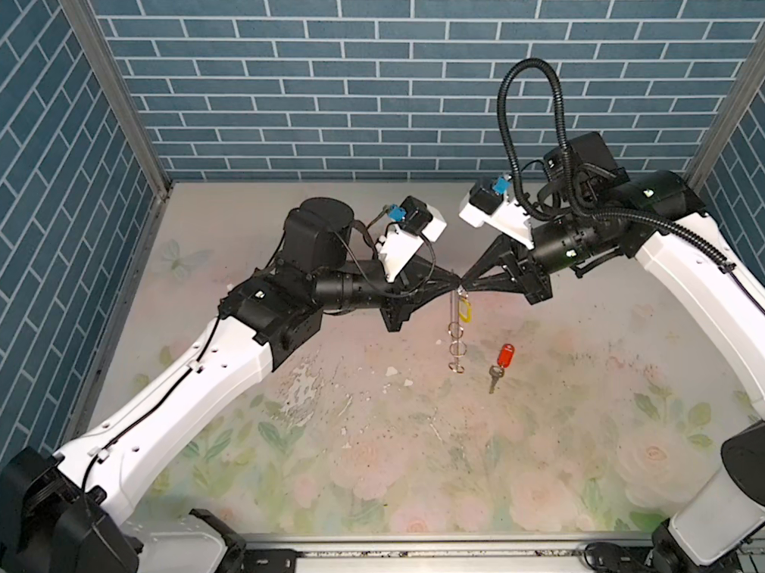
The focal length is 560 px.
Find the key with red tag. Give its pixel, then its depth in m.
(504, 358), 0.965 m
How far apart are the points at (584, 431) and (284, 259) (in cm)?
59.1
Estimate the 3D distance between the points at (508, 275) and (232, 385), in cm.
33.4
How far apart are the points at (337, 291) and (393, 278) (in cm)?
6.4
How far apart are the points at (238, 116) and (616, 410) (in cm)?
89.4
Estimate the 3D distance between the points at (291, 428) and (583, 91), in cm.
81.8
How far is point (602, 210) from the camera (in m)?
0.539
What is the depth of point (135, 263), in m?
1.159
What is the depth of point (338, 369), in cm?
95.3
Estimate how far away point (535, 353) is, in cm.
97.8
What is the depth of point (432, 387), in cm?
93.2
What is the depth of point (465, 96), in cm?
109.8
